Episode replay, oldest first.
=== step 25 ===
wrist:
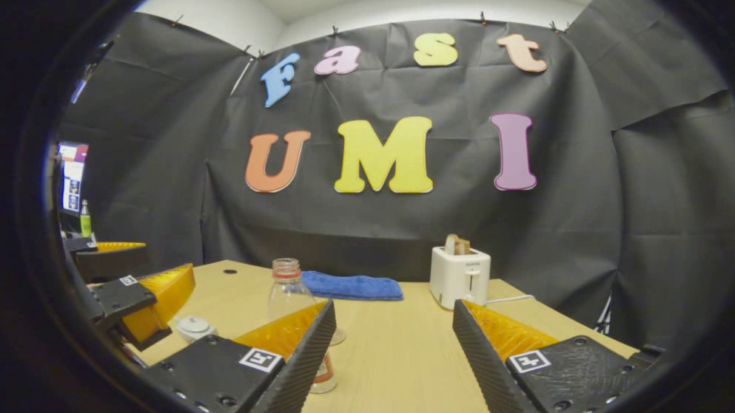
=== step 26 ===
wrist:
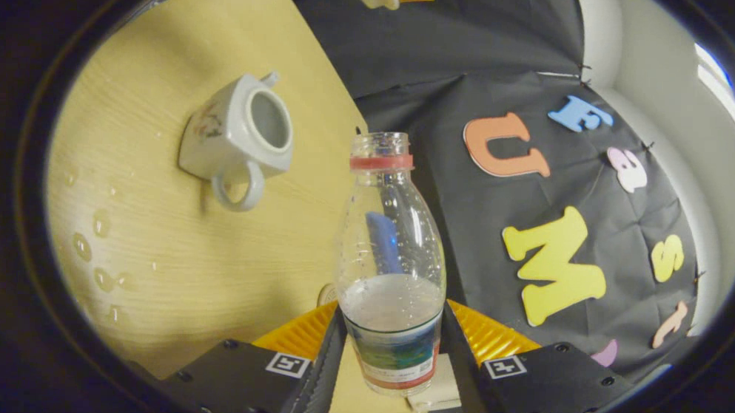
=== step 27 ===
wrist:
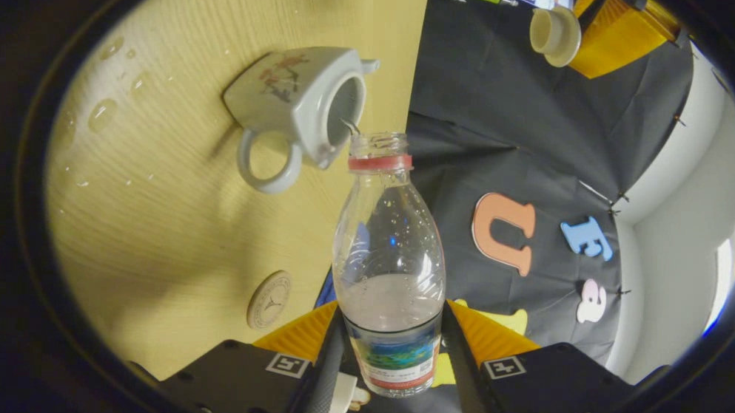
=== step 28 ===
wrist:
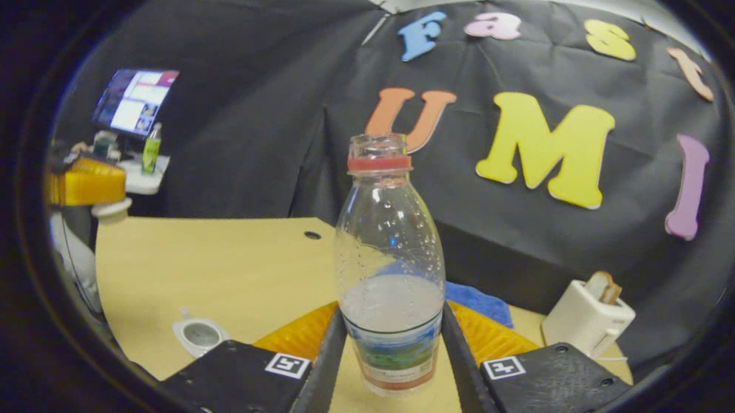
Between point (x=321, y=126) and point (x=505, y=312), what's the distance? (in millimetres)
1169mm.
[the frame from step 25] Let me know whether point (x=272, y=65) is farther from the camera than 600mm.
Yes.
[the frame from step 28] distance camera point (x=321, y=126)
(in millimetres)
1137mm.
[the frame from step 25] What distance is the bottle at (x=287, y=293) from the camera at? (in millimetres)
223mm.
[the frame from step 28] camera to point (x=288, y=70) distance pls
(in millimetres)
939mm.
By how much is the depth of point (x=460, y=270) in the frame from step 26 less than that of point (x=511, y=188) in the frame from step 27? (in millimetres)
282mm.
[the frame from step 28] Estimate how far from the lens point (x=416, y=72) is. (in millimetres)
837mm.
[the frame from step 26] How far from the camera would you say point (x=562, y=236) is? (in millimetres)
555mm.
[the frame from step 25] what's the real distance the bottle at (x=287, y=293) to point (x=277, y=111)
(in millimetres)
1134mm.
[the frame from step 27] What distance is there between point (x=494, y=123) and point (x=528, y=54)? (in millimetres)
435mm.
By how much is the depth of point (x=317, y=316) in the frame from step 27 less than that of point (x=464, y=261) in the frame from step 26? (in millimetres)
501mm.
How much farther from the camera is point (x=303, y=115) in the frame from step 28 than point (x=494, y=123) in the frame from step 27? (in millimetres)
155mm.
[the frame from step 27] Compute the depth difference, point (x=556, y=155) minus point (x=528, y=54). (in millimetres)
276mm.
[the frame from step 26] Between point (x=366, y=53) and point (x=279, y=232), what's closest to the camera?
Point (x=279, y=232).
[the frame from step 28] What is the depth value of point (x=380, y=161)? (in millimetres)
98mm.
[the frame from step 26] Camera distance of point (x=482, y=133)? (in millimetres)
800mm.
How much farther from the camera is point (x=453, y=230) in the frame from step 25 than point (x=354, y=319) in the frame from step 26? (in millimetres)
633mm.
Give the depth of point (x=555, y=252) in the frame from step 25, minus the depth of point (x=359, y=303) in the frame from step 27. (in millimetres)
487mm.
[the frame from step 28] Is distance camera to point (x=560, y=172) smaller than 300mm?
No.
